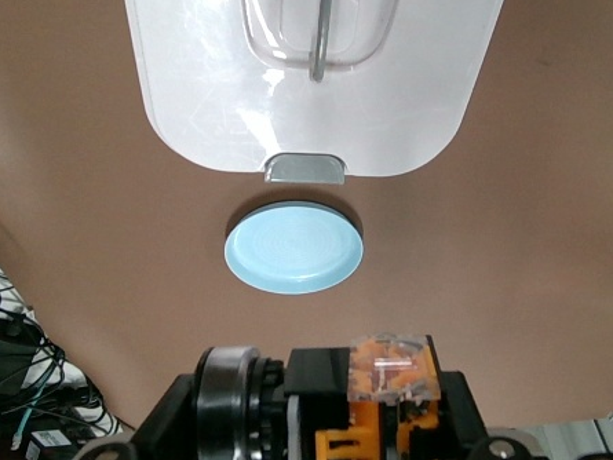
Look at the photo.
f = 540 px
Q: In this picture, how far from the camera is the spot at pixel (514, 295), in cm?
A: Approximately 86.5cm.
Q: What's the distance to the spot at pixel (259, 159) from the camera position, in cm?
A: Approximately 42.3cm.
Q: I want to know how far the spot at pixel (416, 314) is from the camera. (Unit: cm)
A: Approximately 89.8cm.
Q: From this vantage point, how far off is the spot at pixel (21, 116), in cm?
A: Approximately 57.4cm.
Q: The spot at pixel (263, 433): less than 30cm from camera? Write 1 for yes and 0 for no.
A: 1
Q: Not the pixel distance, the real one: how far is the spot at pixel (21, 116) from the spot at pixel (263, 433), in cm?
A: Approximately 54.7cm.
